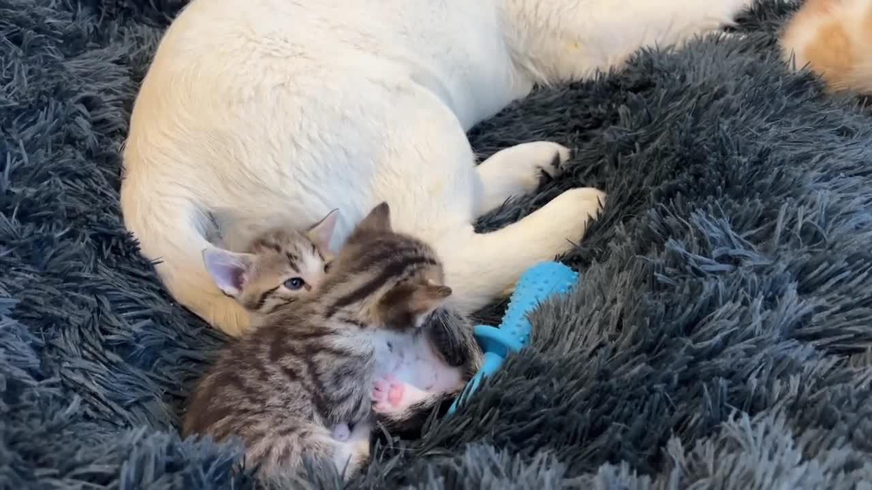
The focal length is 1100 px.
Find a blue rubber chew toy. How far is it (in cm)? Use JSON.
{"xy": [516, 319], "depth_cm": 68.5}
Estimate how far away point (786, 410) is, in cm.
58.0
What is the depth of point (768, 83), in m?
0.81
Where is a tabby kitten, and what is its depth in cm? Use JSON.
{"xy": [339, 357], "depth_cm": 64.6}
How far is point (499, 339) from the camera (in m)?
0.68
